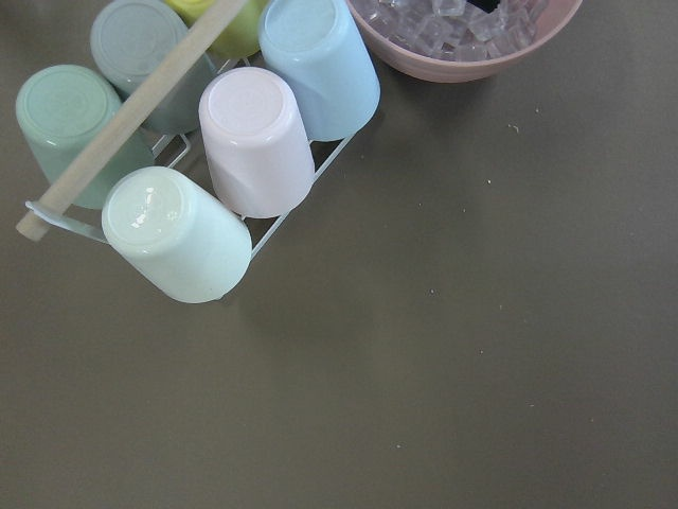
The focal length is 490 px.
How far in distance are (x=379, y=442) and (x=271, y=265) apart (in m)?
0.177

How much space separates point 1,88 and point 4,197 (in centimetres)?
10.6

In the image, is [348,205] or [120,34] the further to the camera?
[348,205]

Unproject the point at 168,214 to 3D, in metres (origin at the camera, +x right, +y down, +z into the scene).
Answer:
(-0.096, -0.024, 0.278)

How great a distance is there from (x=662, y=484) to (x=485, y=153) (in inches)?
12.38

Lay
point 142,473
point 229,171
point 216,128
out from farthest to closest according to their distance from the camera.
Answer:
point 142,473, point 229,171, point 216,128

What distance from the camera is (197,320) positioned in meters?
0.432

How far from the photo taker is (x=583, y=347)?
0.420 metres

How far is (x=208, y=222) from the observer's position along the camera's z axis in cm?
29.6

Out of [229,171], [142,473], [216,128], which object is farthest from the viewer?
[142,473]

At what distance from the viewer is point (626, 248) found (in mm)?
429

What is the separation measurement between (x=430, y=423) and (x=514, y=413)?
0.071 m

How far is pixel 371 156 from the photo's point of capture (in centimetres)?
44.5

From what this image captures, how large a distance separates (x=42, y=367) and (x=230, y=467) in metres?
0.187

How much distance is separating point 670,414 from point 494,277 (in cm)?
18.4

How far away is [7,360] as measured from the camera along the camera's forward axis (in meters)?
0.432

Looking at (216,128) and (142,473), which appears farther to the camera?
(142,473)

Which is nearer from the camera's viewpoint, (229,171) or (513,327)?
(229,171)

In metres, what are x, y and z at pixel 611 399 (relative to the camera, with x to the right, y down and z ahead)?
(0.229, 0.119, 0.414)

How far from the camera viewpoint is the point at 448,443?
0.413 metres

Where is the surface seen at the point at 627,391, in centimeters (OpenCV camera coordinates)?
(24.3, 11.3, 41.4)

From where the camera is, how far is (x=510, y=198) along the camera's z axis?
1.433ft

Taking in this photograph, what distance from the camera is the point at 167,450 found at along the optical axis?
419 mm
